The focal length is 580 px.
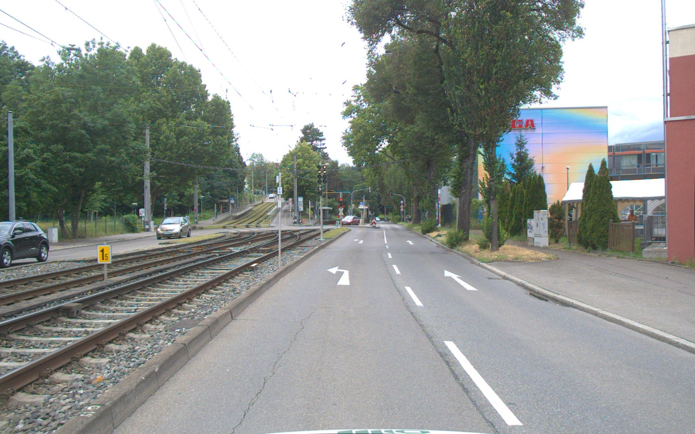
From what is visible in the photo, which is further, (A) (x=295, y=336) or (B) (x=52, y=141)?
(B) (x=52, y=141)

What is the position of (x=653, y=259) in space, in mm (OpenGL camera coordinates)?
(8981, -1310, -17462)

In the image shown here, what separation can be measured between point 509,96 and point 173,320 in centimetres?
1544

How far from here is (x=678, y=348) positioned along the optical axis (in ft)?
24.3

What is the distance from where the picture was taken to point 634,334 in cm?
830

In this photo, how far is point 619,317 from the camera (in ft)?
30.8

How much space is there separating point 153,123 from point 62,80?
28551mm

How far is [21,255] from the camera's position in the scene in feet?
67.4

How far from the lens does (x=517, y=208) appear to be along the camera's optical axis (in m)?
35.2

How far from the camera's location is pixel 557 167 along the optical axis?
64908 millimetres

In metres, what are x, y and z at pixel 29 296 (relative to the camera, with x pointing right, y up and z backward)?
(-6.26, -1.53, -11.31)

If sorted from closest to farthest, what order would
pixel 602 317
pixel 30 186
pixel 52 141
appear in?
pixel 602 317 < pixel 30 186 < pixel 52 141

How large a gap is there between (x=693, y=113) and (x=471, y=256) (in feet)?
29.3

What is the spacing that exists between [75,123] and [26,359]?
37.1 metres

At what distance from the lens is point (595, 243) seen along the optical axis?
22044 millimetres

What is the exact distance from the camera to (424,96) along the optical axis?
29.0 meters

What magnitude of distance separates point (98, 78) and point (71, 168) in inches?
292

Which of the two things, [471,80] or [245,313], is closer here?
[245,313]

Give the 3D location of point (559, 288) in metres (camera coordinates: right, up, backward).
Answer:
(4.59, -1.60, -13.00)

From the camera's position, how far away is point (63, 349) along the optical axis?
279 inches

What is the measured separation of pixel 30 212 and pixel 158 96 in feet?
130

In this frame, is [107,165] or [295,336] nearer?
[295,336]

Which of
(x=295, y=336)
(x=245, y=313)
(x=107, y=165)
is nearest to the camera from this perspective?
(x=295, y=336)
